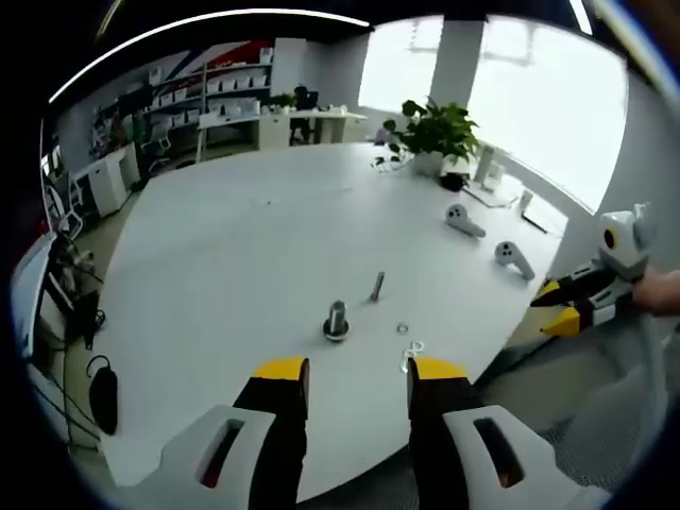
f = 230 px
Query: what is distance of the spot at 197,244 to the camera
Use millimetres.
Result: 404 mm
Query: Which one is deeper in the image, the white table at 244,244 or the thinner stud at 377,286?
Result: the white table
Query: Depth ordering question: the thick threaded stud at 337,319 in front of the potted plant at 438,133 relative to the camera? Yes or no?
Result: yes
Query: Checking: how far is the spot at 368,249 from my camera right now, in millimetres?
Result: 466 mm
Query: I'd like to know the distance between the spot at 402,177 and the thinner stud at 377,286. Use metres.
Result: 0.638 m
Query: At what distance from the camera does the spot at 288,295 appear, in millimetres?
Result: 349 mm
